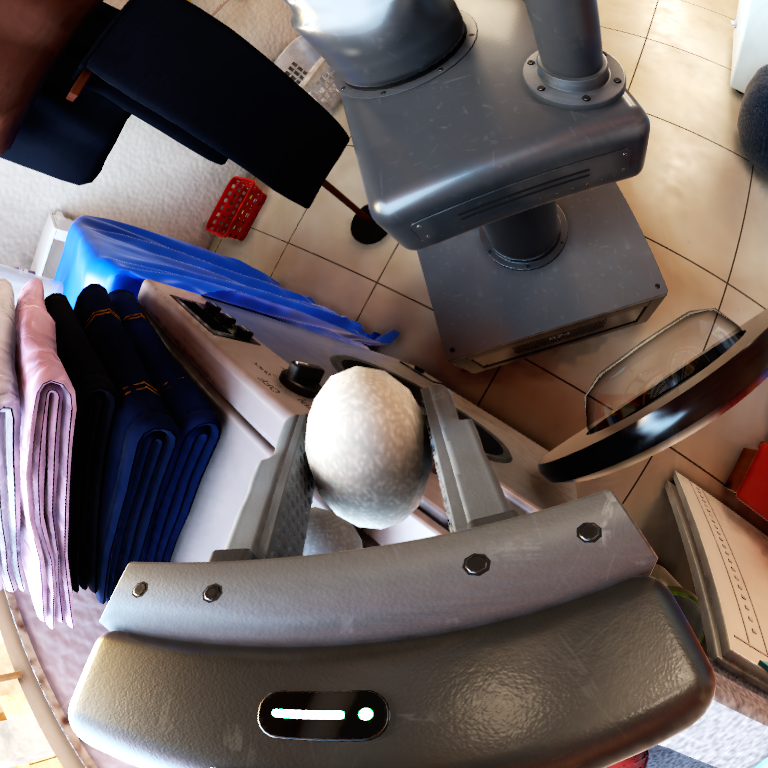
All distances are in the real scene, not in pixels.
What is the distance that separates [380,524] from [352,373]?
53mm

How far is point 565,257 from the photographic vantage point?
2.246 feet

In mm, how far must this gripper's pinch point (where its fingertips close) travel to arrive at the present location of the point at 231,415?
197

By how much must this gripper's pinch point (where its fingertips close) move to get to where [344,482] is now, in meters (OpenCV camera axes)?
(-0.006, 0.015, -0.040)

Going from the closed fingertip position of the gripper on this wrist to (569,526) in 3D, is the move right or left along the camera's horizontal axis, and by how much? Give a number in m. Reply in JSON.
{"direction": "right", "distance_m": 0.039}

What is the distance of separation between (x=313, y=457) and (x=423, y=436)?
0.124 ft

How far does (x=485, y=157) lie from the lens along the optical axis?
9.61 inches

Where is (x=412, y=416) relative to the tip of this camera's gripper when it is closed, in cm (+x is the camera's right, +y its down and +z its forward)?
(1.6, -0.4, -3.0)

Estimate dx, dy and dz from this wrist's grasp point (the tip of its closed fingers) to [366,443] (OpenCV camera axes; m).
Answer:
(0.001, 0.003, -0.042)

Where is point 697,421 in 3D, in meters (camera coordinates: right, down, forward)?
(0.283, 0.034, 0.255)

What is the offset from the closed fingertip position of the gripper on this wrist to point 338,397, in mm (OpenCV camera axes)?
(-8, -11, -33)

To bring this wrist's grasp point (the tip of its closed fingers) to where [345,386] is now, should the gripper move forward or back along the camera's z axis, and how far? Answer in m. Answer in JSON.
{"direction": "back", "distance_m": 0.031}

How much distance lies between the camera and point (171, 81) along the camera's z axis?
450mm

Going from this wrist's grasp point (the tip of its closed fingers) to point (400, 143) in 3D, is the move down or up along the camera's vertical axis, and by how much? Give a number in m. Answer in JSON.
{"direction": "up", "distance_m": 0.223}

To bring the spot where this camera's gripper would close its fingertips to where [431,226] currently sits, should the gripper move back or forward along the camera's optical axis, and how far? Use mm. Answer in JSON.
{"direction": "forward", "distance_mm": 152}

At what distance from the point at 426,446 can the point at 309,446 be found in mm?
40

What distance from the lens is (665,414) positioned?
272 millimetres

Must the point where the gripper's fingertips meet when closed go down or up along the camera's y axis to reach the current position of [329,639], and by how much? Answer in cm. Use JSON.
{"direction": "down", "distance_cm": 2.5}

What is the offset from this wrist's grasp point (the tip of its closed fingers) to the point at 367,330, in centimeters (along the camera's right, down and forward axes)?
(-4.9, -19.3, 108.7)

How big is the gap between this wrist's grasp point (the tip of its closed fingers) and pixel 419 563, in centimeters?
9.6
